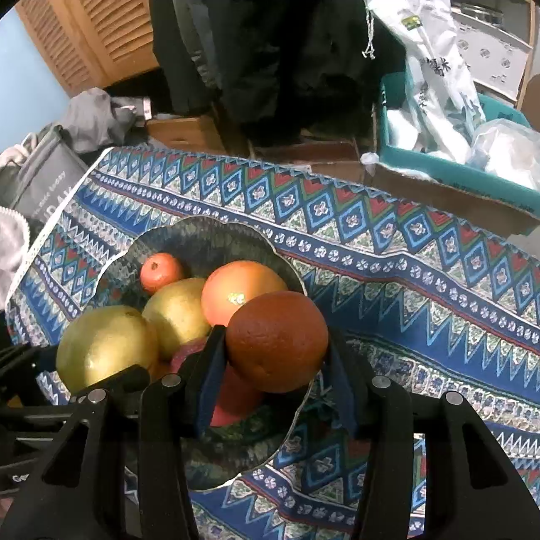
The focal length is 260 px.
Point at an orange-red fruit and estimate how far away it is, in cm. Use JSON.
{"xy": [278, 334], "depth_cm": 9.6}
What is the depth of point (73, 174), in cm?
44.4
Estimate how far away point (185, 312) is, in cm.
19.0
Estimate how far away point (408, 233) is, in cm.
20.1
